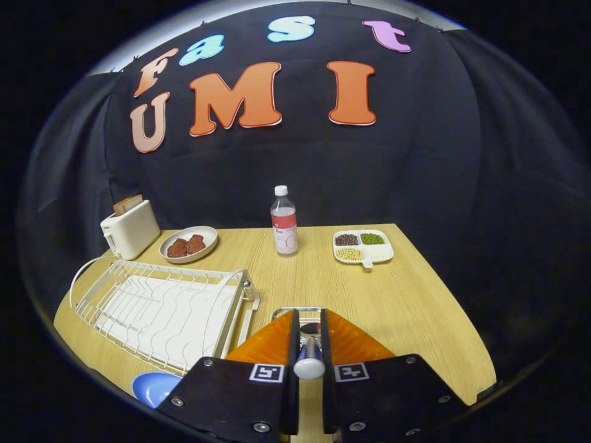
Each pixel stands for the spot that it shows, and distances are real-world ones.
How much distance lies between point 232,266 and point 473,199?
83.6 centimetres

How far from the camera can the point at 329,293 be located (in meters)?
0.358

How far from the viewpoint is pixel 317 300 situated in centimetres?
34.6

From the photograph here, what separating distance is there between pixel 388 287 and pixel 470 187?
0.573 m

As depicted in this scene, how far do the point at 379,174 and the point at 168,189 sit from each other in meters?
0.826

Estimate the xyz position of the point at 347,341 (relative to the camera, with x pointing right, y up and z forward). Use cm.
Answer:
(2.7, -7.4, 8.9)

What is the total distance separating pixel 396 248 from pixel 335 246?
16.3 centimetres

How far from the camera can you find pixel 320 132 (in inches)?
22.39

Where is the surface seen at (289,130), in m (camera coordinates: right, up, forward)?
(-0.022, 0.331, 0.577)

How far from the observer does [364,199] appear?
0.645 metres

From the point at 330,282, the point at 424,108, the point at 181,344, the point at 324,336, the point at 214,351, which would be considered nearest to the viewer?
the point at 324,336

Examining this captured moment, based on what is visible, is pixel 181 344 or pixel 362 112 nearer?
pixel 181 344

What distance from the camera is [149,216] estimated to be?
0.563 meters

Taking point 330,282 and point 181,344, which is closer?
point 181,344

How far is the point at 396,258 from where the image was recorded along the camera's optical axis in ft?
1.399

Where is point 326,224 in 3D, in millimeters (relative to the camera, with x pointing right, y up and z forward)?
(109, -11, 702)

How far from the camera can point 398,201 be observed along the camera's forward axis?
63.1 centimetres

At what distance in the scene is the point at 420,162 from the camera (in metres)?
0.555

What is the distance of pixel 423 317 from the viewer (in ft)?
0.830

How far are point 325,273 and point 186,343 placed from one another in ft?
1.058

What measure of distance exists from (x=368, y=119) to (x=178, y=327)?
771 mm

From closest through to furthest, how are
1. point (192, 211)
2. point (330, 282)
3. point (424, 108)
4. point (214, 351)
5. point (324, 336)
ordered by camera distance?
1. point (324, 336)
2. point (214, 351)
3. point (330, 282)
4. point (424, 108)
5. point (192, 211)

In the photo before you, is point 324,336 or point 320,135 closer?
point 324,336
